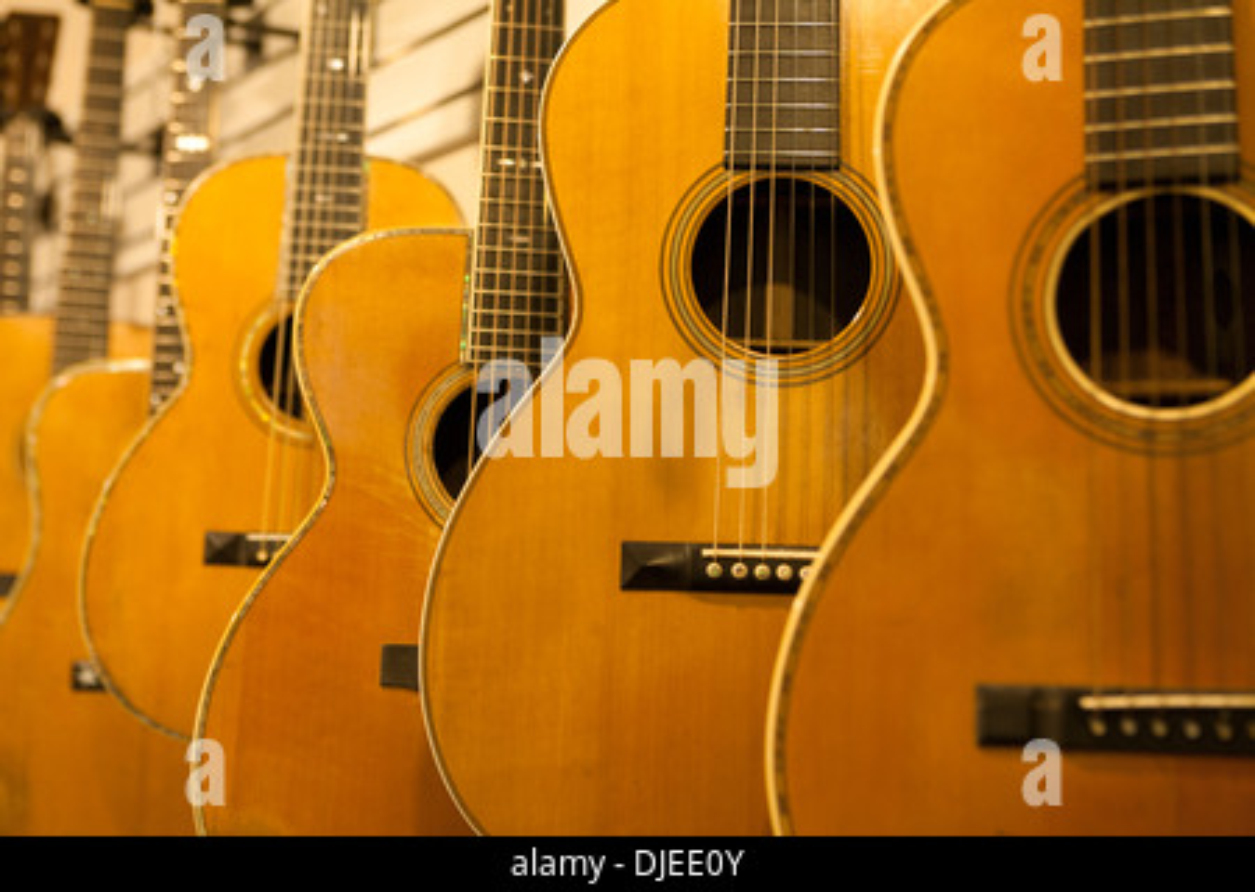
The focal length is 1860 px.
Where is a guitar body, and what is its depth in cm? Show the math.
Pixel: (347, 567)
Endpoints: (302, 834), (397, 232)
Size in pixels = √((397 − 302)² + (834 − 232)²) = 609 px
True size ≈ 39.1 cm
Distance = focal length × true size ÷ size in pixels = 1860 × 39.1 ÷ 609 = 119.4 cm
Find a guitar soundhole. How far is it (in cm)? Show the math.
Pixel: (782, 266)
Endpoints: (693, 282), (868, 249)
Size in pixels = √((868 − 693)² + (282 − 249)²) = 178 px
True size ≈ 10.3 cm
Distance = focal length × true size ÷ size in pixels = 1860 × 10.3 ÷ 178 = 107.6 cm
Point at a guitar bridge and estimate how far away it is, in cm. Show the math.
Pixel: (712, 567)
Endpoints: (620, 567), (810, 570)
Size in pixels = √((810 − 620)² + (570 − 567)²) = 190 px
True size ≈ 10.3 cm
Distance = focal length × true size ÷ size in pixels = 1860 × 10.3 ÷ 190 = 100.8 cm
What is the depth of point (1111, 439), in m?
0.87
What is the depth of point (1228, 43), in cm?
90.1
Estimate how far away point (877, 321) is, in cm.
102.5
